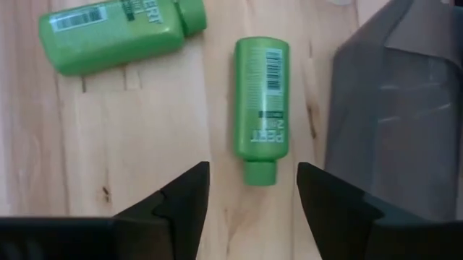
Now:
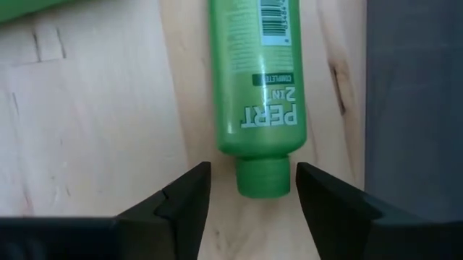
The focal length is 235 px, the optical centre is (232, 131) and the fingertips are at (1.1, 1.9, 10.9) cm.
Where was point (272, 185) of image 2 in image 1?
[264, 178]
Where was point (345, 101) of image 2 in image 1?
[315, 129]
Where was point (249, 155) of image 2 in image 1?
[251, 159]
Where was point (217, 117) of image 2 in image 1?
[234, 134]
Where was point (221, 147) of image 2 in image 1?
[235, 152]
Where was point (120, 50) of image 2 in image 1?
[176, 87]
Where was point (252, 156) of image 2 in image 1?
[253, 159]
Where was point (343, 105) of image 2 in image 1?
[314, 132]
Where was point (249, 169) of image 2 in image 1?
[251, 167]
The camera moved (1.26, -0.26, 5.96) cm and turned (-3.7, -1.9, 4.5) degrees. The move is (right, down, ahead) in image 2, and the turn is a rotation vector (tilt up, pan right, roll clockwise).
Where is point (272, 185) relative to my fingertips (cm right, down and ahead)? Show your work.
Same point in image 1: (264, 178)
Lens distortion: small
Without the rotation = (264, 178) rotated by (3.7, 1.9, -4.5) degrees = (275, 160)
Disparity in y = 160 - 185 = -25 px
Pixels from centre = 160 - 131 = 29 px
Depth = (focal length * move down - pixels from centre * move ahead) / disparity = (235 * (-0.26) - 29 * 5.96) / (-25) = (-61.1 - 172.84) / (-25) = -233.94 / (-25) = 9.4 cm
Right of the camera = (x - centre x) * depth / focal length = (272 - 232) * 9.4 / 235 = 1.6 cm
Down from the camera = (y - centre y) * depth / focal length = (185 - 131) * 9.4 / 235 = 2.2 cm
From the fingertips = (right, down, depth) - fingertips = (1.6, 2.2, 9.4) - (1.1, 1.9, 10.9) = (0.5, 0.3, -1.5) cm
If I closed now, would that point be between the fingertips? yes
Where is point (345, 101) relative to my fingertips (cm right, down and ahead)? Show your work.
Same point in image 1: (315, 129)
Lens distortion: small
Without the rotation = (315, 129) rotated by (3.7, 1.9, -4.5) degrees = (323, 107)
Disparity in x = 323 - 345 = -22 px
Pixels from centre = 323 - 232 = 91 px
Depth = (focal length * move right - pixels from centre * move ahead) / disparity = (235 * 1.26 - 91 * 5.96) / (-22) = (296.1 - 542.36) / (-22) = -246.26 / (-22) = 11.2 cm
Right of the camera = (x - centre x) * depth / focal length = (345 - 232) * 11.2 / 235 = 5.4 cm
Down from the camera = (y - centre y) * depth / focal length = (101 - 131) * 11.2 / 235 = -1.4 cm
From the fingertips = (right, down, depth) - fingertips = (5.4, -1.4, 11.2) - (1.1, 1.9, 10.9) = (4.3, -3.3, 0.3) cm
If I closed now, would that point be between the fingertips? no
